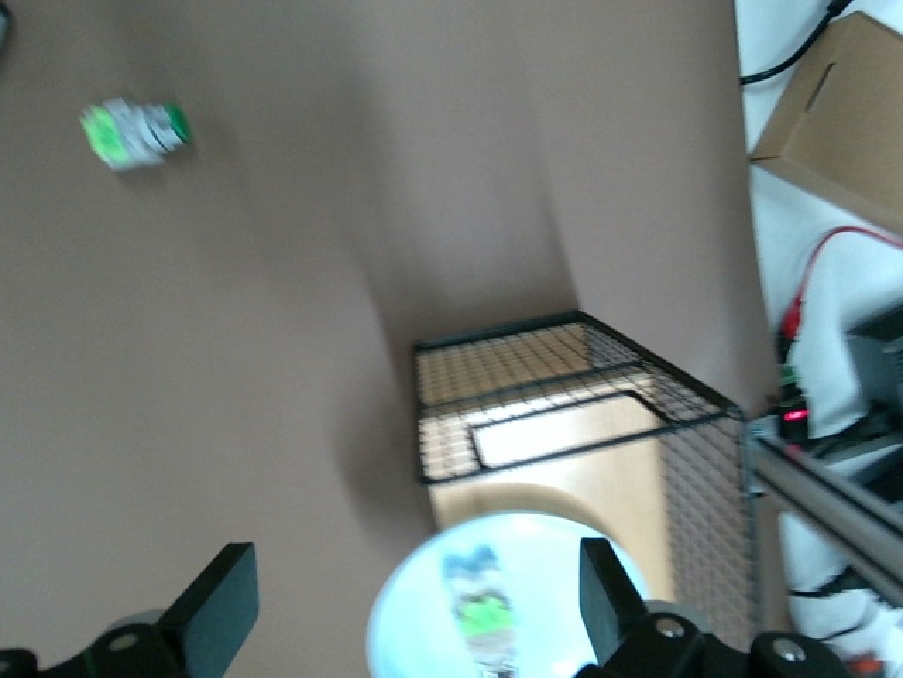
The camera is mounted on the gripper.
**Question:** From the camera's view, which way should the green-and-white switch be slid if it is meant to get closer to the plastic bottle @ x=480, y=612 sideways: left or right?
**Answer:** right

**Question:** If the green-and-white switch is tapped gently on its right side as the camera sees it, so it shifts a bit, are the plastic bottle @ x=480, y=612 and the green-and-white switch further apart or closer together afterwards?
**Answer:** further apart

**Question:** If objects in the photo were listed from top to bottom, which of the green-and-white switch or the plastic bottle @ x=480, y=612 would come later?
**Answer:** the plastic bottle

